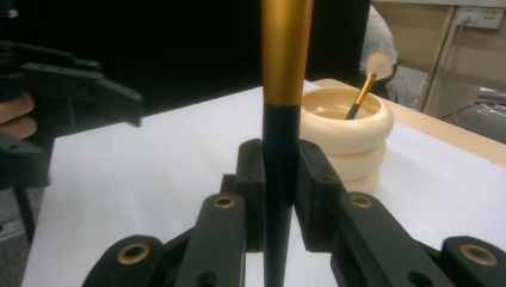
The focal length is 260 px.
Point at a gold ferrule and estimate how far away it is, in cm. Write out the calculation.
Position in the image: (285, 13)
Edge pixels: (263, 52), (307, 52)
Size in the image = 307 - 263 = 44 px
Actual size: about 1.3 cm
Depth = focal length * actual size / size in the image = 260 * 1.3 / 44 = 7.7 cm
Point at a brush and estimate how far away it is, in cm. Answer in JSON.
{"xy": [378, 66], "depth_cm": 26.2}
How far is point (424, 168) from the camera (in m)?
0.315
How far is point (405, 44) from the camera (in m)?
1.469
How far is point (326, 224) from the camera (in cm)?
7.5
